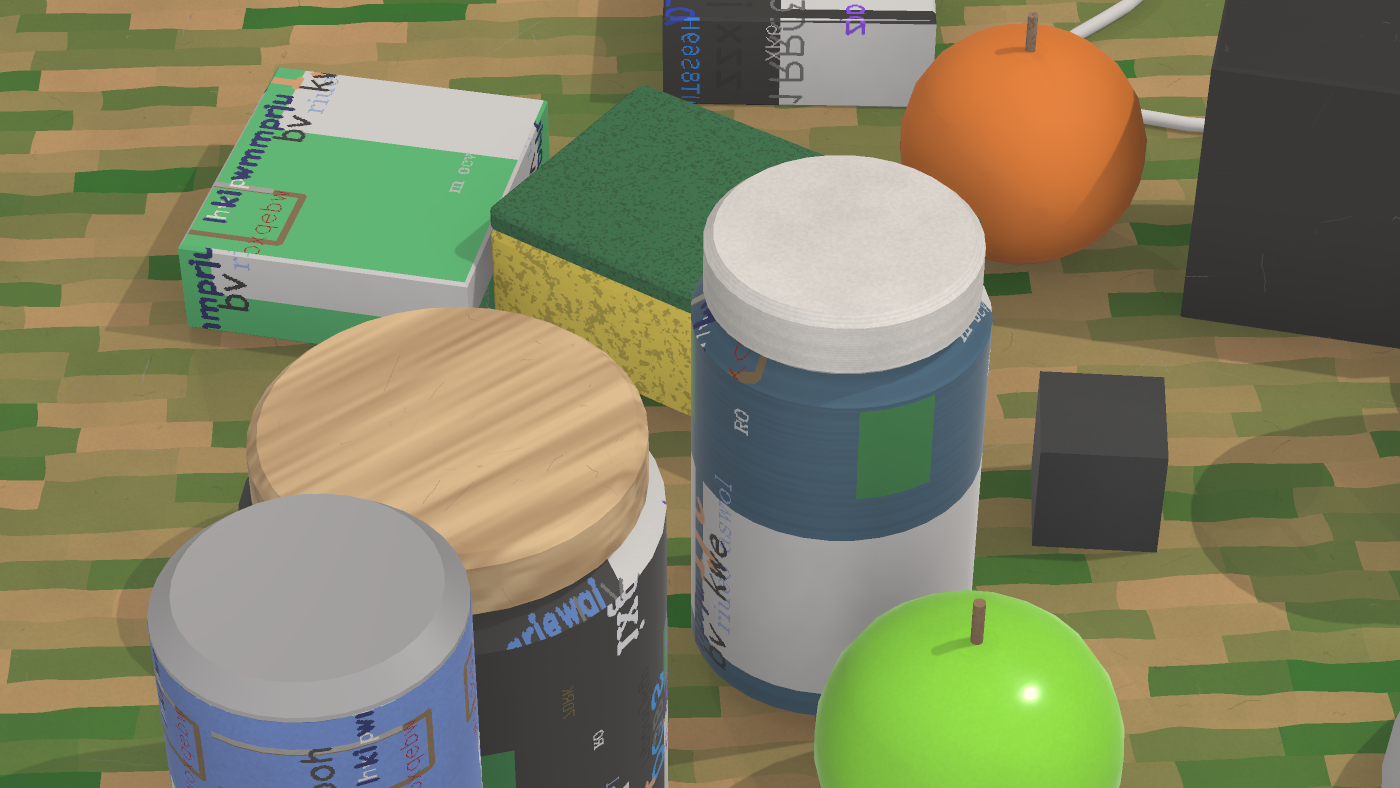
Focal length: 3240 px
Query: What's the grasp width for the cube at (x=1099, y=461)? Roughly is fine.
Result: 3cm
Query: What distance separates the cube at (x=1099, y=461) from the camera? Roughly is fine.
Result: 72cm
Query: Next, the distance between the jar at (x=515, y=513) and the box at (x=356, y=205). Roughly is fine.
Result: 23cm
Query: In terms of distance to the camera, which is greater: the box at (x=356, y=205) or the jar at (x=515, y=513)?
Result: The box
